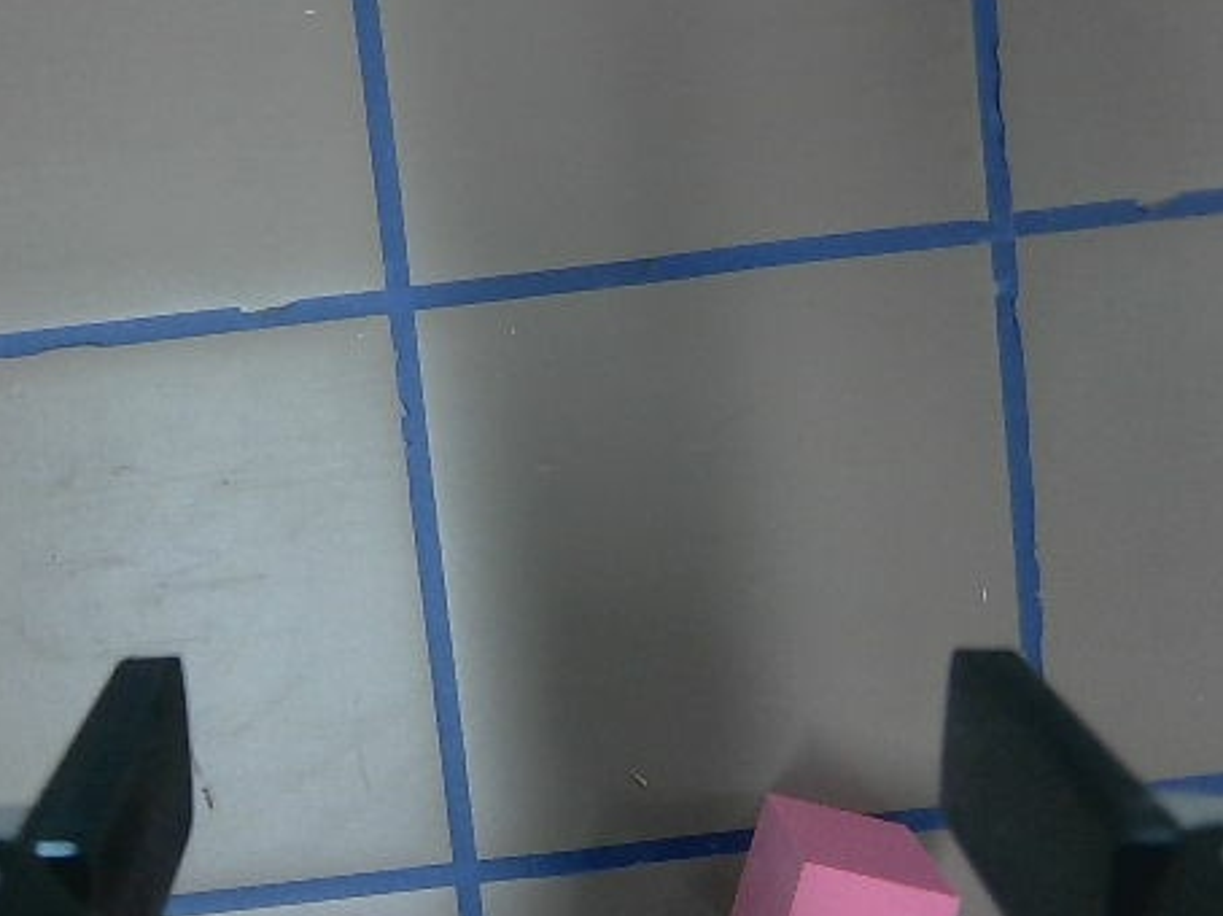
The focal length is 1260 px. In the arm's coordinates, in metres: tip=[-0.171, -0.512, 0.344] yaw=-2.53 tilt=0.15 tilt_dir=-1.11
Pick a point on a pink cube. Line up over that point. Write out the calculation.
Pink cube: at (844, 903)
Where the gripper would land: (507, 417)
Error right in the image ≈ 0.117 m
Error up in the image ≈ -0.173 m
Image right, in the arm's axes = (cos(yaw), sin(yaw)) = (cos(-2.53), sin(-2.53)) = (-0.819, -0.574)
Image up, in the arm's axes = (-sin(yaw), cos(yaw)) = (0.574, -0.819)
Move = error right × image right + error up × image up = 0.117 × (-0.819, -0.574) + (-0.173) × (0.574, -0.819) = (-0.195, 0.075) m
Goal = tip + move = (-0.171, -0.512) + (-0.195, 0.075) = (-0.366, -0.437) m
Length of the move = √((-0.195)² + 0.075²) = 0.209 m
Already lined up (within 0.02 m)? 0.209 ≥ 0.02, so no
